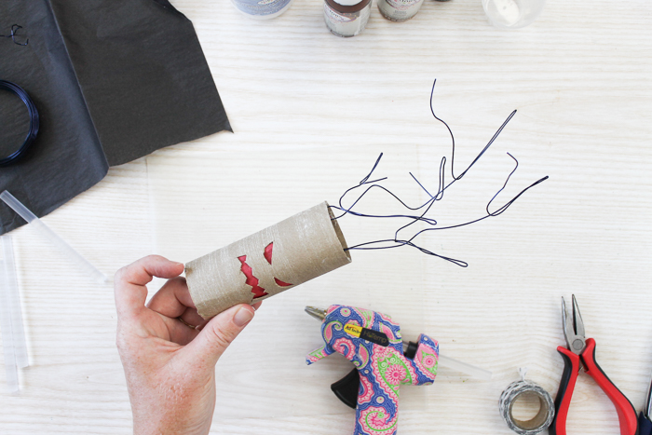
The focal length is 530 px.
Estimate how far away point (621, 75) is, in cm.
45.6
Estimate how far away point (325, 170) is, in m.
0.447
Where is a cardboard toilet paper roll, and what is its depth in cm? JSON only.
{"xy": [267, 261], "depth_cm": 32.2}
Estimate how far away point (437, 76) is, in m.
0.452
